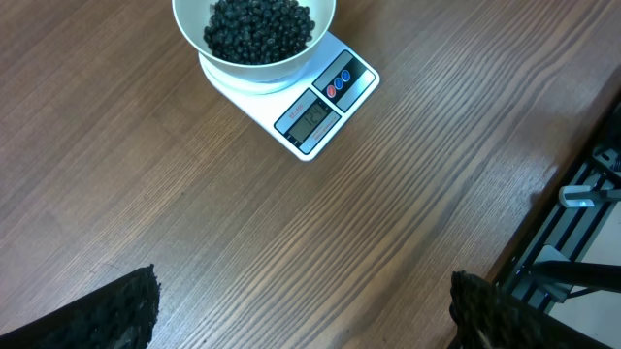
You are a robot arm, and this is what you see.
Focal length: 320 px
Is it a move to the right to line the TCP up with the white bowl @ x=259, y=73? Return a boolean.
False
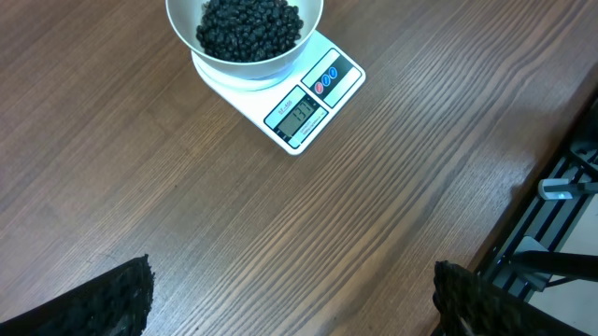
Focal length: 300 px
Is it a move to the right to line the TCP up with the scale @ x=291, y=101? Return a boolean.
False
